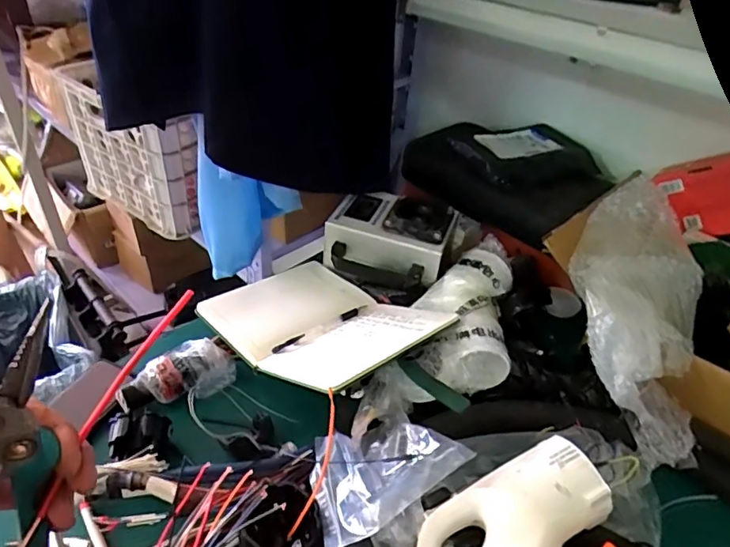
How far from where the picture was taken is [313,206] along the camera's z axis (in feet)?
3.352

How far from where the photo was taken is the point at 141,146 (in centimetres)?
93.6

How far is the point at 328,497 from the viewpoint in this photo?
0.505m

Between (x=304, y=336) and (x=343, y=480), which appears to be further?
(x=304, y=336)

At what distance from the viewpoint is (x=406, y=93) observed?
1.080m

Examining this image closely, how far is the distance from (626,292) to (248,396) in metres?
0.447

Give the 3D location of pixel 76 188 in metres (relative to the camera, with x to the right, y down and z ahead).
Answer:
(-1.006, -0.296, 1.802)

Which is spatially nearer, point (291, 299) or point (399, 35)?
point (291, 299)

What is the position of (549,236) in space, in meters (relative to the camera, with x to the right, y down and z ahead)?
(0.240, -0.048, 0.723)

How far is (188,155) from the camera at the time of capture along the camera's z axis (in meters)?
0.984

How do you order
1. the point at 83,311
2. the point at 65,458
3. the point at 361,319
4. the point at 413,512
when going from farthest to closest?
the point at 83,311 > the point at 361,319 > the point at 413,512 > the point at 65,458

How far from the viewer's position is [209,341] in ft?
2.187

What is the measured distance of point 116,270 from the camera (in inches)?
74.29

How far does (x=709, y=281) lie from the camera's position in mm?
720

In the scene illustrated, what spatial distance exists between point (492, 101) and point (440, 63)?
0.401ft

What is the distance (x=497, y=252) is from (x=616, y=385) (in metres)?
0.268

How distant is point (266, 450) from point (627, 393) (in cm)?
37.6

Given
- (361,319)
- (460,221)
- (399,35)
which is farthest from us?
(399,35)

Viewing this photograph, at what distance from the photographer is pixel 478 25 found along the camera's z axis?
0.658m

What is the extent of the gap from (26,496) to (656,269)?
624mm

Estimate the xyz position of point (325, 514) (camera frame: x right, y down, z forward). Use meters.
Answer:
(-0.037, 0.223, 0.495)

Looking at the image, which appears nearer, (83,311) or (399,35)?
(399,35)

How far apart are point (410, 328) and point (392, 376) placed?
0.219 ft
